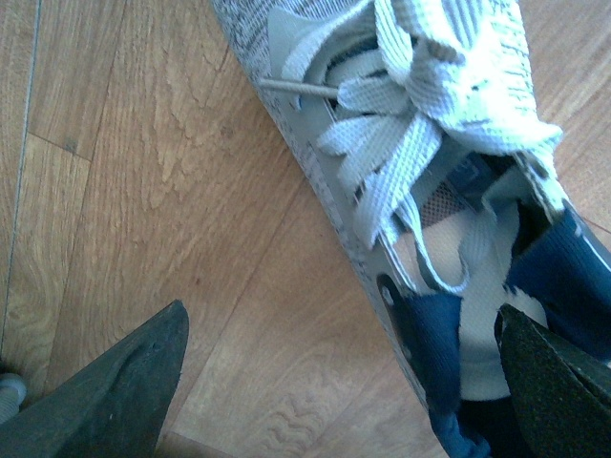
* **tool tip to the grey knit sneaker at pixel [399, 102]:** 2.2 inches
